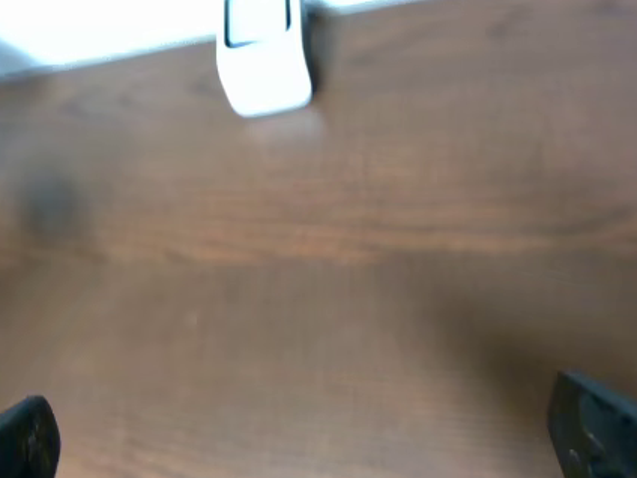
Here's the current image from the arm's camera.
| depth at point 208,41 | 633 mm |
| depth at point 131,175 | 520 mm |
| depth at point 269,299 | 384 mm |
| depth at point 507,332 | 323 mm |
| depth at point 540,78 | 442 mm |
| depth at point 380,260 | 379 mm |
